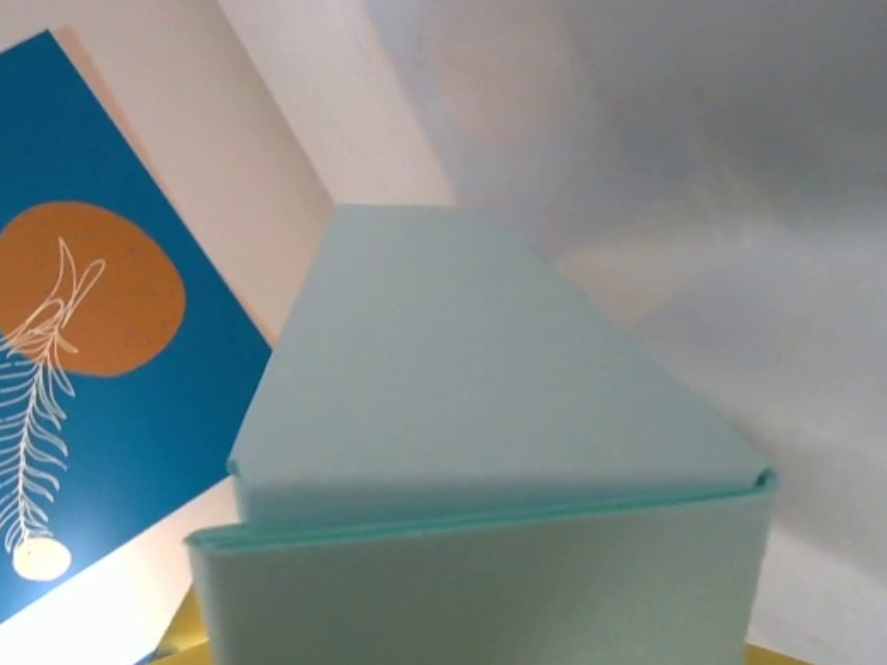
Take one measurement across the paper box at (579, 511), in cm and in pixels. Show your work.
Physical size ≈ 3.9 cm
Opposite edges: (243, 511), (768, 511)
Size in pixels = 768 - 243 = 525 px
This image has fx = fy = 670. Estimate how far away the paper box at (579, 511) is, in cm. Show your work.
Distance from the camera = focal length * physical size / size in pixels = 670 * 3.9 / 525 = 5.0 cm
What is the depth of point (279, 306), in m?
0.68
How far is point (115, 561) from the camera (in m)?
0.67
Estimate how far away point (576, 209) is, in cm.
21.6
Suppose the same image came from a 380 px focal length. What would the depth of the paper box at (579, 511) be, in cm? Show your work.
Distance from the camera = focal length * physical size / size in pixels = 380 * 3.9 / 525 = 2.8 cm
